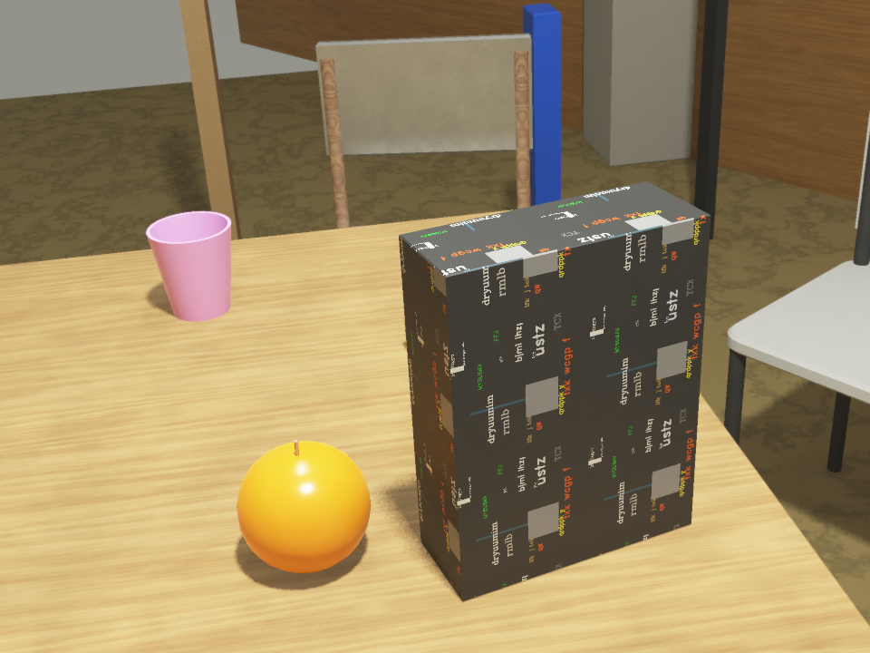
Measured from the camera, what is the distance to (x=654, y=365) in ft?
2.167

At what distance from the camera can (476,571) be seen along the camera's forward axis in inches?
26.35

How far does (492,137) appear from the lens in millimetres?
2270

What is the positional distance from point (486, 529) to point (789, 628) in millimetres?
181

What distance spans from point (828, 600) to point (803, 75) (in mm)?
3196

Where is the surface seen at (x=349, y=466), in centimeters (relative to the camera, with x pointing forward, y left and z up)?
(69.4, 5.3, -8.6)

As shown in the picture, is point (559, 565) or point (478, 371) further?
point (559, 565)

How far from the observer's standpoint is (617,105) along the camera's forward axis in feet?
12.742

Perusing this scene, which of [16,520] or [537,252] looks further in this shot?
[16,520]

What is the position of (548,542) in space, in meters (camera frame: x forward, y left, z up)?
(0.684, -0.069, -0.131)

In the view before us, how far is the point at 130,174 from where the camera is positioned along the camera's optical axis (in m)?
4.185

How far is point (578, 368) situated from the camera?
63.8 cm

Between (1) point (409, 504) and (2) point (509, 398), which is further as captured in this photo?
(1) point (409, 504)

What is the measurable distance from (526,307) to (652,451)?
0.477 ft

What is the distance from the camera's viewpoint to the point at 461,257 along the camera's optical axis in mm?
597

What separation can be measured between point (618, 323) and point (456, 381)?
101 mm

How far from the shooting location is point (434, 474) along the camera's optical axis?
66.9 centimetres
